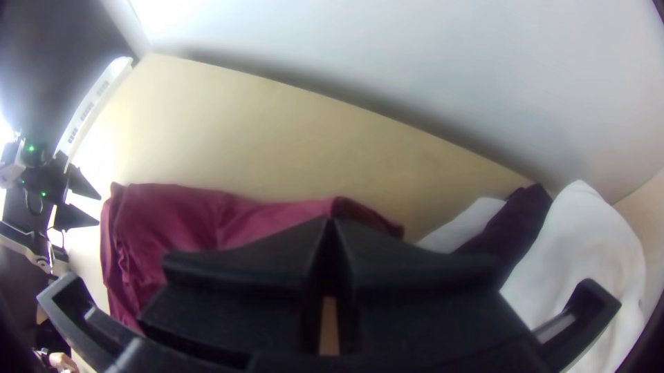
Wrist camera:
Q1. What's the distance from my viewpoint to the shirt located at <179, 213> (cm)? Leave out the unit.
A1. 27.5

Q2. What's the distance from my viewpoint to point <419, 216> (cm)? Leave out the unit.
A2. 28.8

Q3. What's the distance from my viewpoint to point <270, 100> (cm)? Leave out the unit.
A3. 39.4

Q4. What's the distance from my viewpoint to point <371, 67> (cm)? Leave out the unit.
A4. 42.4

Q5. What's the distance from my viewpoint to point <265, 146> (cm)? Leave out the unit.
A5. 35.3

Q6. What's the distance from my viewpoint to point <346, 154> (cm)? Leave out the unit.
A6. 33.7

